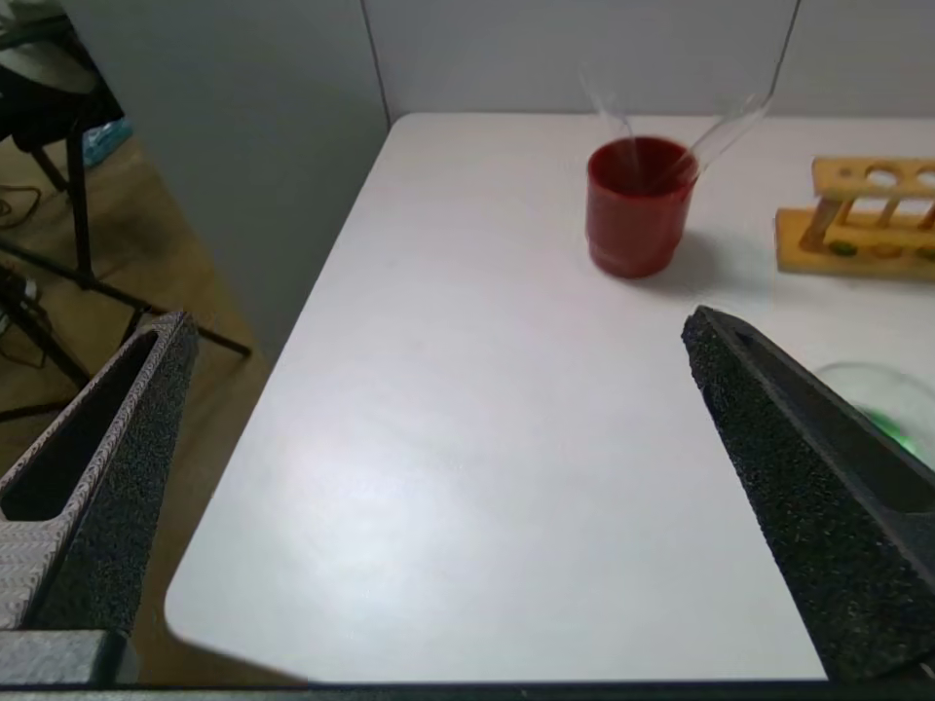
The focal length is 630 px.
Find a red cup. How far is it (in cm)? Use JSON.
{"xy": [637, 217], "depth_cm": 46.2}
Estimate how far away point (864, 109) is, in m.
0.591
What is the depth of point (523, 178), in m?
0.635
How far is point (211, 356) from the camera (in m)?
1.665
